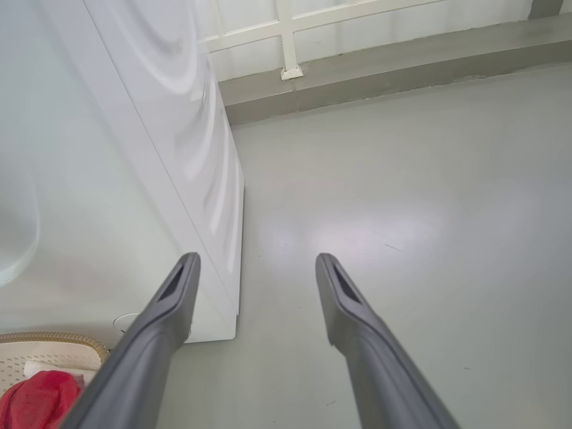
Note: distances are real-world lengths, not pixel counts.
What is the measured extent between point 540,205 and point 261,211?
512 mm

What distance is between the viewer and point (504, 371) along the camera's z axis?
390 millimetres

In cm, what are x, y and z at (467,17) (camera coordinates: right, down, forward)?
(59.2, -64.6, 101.0)

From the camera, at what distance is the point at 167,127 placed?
0.888 ft

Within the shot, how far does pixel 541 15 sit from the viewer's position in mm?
998

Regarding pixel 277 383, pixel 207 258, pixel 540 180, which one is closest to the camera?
pixel 207 258

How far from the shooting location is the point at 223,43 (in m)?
0.88

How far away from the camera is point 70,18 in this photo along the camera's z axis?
0.496 feet

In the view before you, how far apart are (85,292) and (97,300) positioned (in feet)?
0.06

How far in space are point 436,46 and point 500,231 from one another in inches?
27.84

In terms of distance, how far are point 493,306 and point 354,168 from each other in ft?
1.26

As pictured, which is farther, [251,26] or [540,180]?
[251,26]

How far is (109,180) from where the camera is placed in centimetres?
20.9

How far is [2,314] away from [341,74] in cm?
100.0

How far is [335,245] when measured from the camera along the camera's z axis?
56.7 cm

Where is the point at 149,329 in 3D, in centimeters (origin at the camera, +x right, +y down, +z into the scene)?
(-3.3, 2.8, 6.6)

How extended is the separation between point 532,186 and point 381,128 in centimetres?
34.5

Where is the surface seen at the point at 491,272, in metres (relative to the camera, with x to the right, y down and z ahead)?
(0.312, 0.089, 0.488)

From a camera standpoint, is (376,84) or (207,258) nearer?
(207,258)

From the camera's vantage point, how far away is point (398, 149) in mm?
738

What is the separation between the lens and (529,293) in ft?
1.50

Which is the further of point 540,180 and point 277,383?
point 540,180

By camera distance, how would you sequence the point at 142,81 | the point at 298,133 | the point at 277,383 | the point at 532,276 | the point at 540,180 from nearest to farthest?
the point at 142,81 → the point at 277,383 → the point at 532,276 → the point at 540,180 → the point at 298,133
